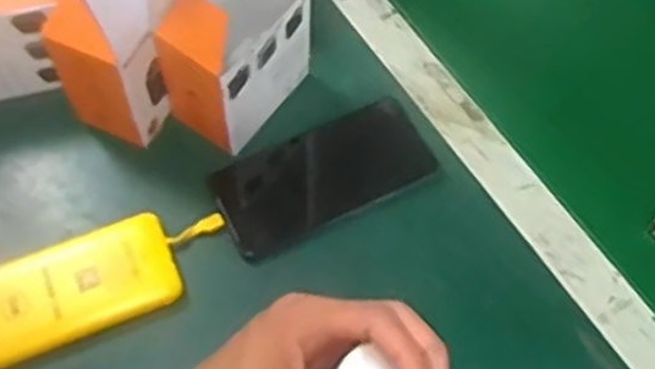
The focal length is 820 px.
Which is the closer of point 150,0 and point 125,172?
point 150,0

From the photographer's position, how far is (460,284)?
0.58 meters

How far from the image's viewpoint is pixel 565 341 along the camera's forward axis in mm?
564

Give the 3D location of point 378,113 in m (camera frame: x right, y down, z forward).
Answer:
(0.038, -0.054, 0.622)

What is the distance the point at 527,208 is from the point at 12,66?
1.276ft

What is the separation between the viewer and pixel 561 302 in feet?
1.89

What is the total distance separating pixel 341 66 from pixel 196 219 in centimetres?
17.6

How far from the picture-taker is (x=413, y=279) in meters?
0.58

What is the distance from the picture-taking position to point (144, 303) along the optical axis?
546 millimetres

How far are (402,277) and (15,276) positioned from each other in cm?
26.6

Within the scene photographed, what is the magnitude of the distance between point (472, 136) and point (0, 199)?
13.93 inches

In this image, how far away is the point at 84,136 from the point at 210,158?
3.92 inches

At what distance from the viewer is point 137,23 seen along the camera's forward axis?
517mm

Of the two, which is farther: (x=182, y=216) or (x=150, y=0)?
(x=182, y=216)

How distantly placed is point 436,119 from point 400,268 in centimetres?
12.8

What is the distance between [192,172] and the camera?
1.960 feet

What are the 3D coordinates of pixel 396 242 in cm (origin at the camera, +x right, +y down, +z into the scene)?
(4.8, 4.1, 58.2)

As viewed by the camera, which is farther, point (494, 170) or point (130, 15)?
point (494, 170)

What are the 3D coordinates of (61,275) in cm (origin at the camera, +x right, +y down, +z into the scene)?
(-17.7, 6.1, 53.7)

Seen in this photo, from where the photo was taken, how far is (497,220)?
59.6 centimetres

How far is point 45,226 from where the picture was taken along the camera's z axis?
57.5 cm
